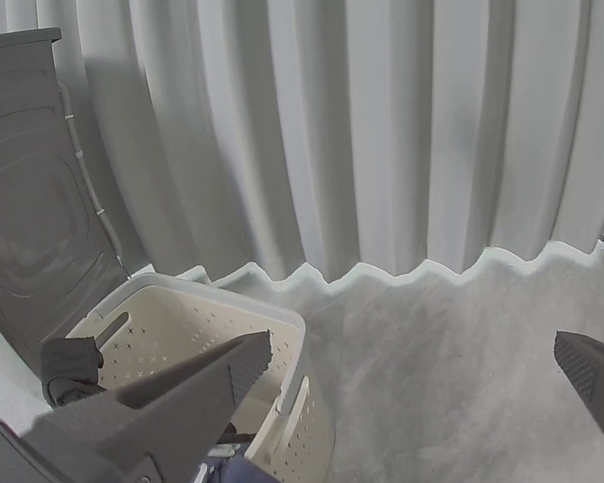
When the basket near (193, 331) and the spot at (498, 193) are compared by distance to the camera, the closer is the basket near (193, 331).
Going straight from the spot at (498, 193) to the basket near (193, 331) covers 85.2 centimetres.
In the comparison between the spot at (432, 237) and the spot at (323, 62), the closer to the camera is the spot at (323, 62).
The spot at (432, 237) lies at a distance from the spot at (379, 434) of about 55.9 centimetres.
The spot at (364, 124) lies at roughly 71.7 centimetres from the camera.
